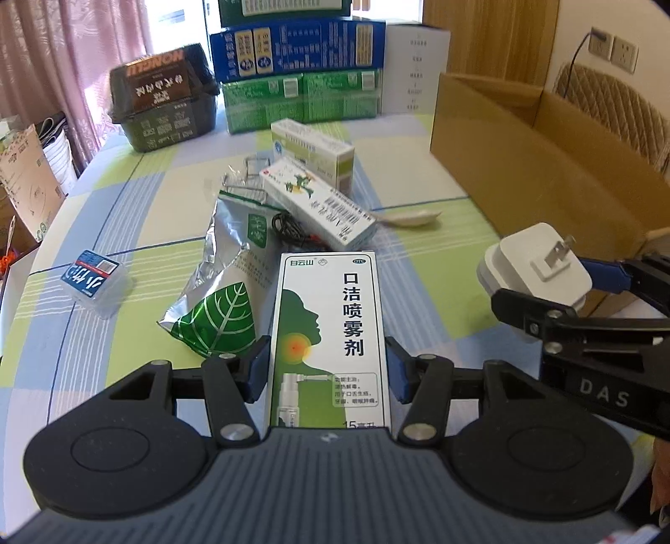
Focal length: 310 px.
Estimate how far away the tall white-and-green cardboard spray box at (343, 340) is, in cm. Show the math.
Real size ≈ 4.9 cm
Endpoints: (271, 342), (384, 339)
Size in pixels = √((384 - 271)² + (342 - 339)²) = 113 px
Depth = focal length · real size / size in pixels = 310 · 4.9 / 113 = 13.4 cm
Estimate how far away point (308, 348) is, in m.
0.129
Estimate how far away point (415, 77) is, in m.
0.500
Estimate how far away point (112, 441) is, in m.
0.047
